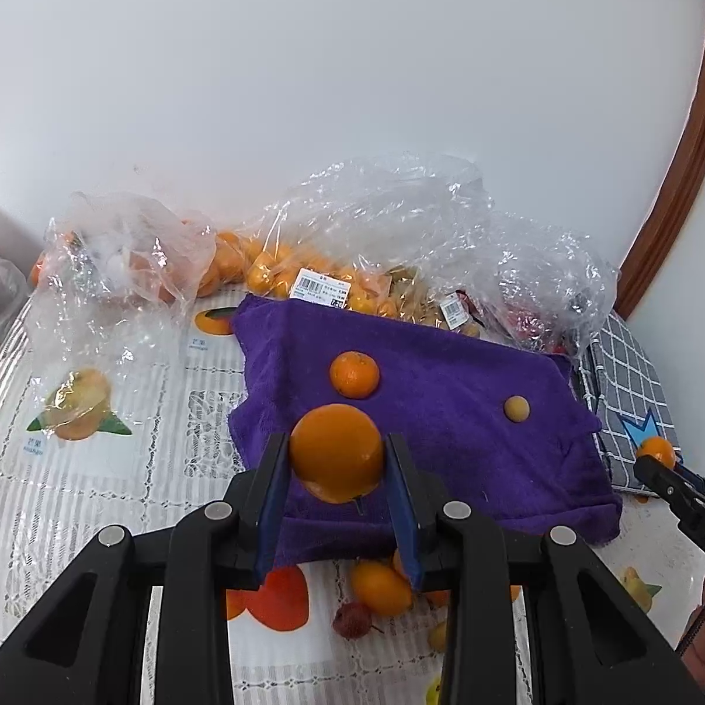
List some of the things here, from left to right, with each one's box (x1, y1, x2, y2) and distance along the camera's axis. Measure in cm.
1. clear plastic bag: [27, 194, 216, 440], 26.5 cm
2. purple cloth: [229, 295, 621, 565], 31.5 cm
3. clear plastic bag: [239, 154, 618, 356], 41.2 cm
4. small tan round fruit: [428, 621, 447, 652], 16.4 cm
5. small tan round fruit: [503, 395, 530, 423], 32.8 cm
6. black checkered bag: [574, 313, 682, 495], 40.5 cm

